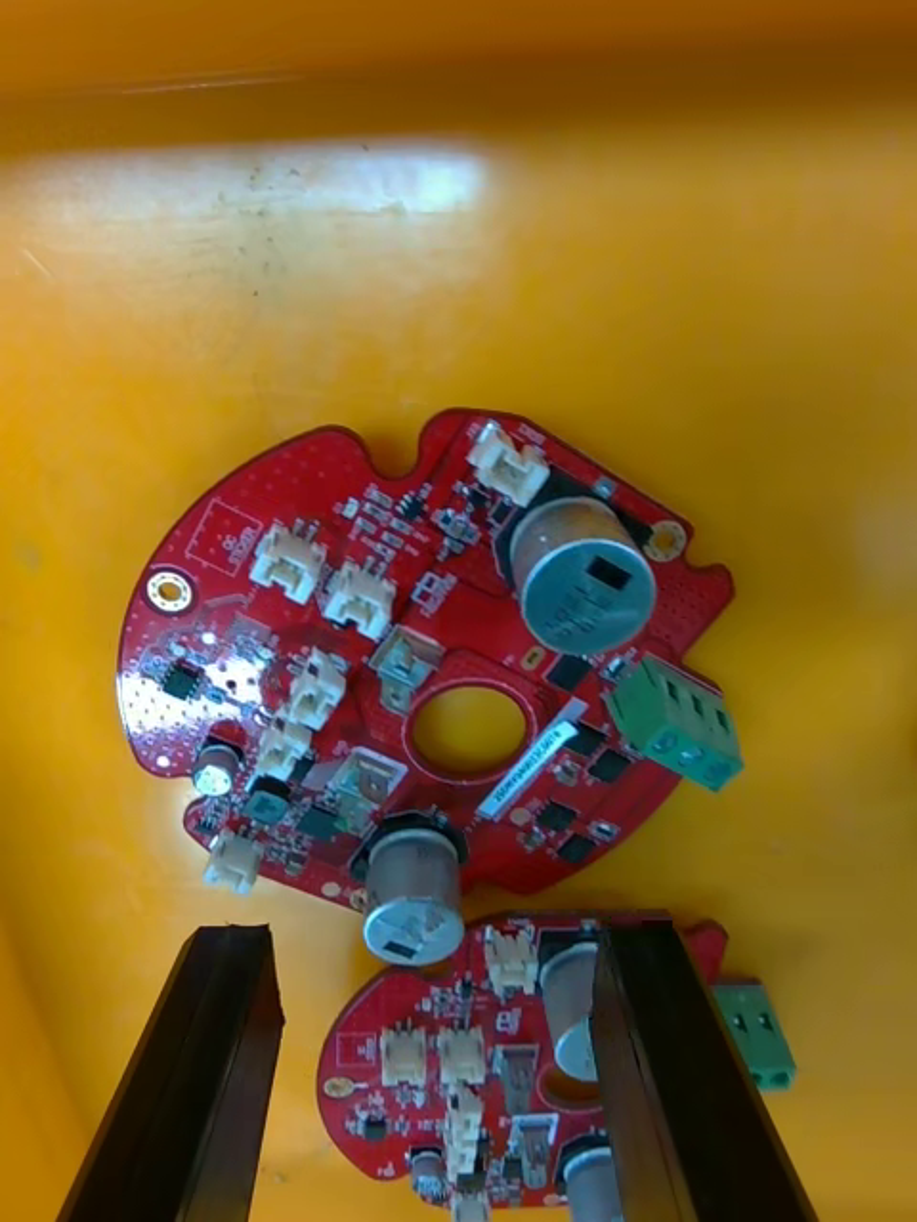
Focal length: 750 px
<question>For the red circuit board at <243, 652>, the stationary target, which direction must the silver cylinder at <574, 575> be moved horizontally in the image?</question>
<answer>Left.</answer>
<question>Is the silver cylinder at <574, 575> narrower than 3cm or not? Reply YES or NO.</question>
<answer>YES.</answer>
